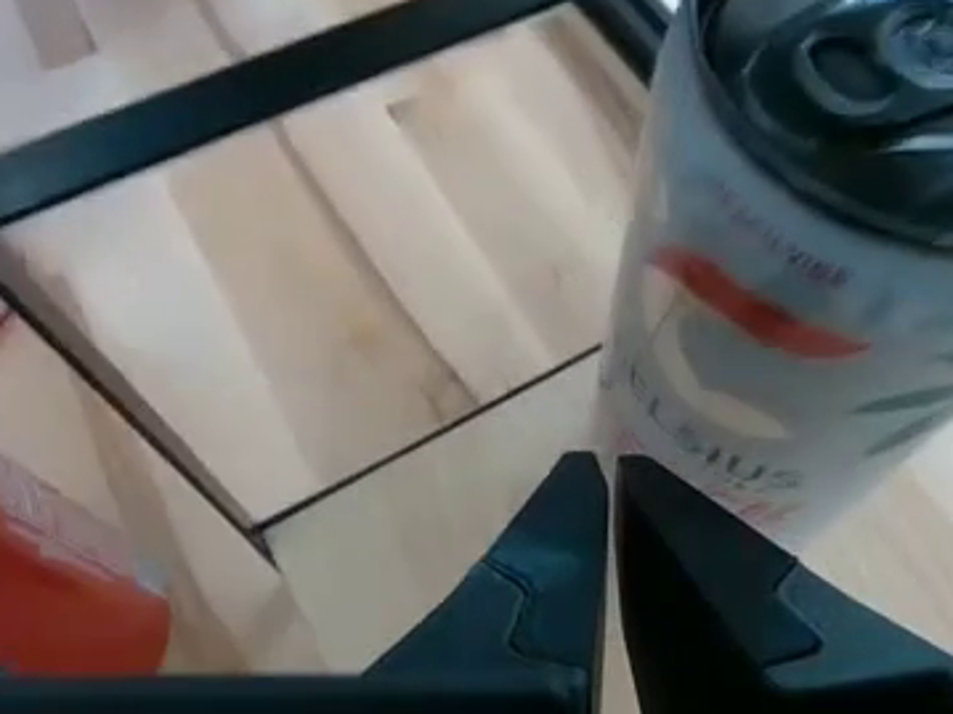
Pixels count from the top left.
<question>I'm teleoperating. How do I nudge the gripper in its own frame to get to the silver canned beverage at (898, 226)?</question>
<answer>29mm right, 35mm up and 1mm forward.</answer>
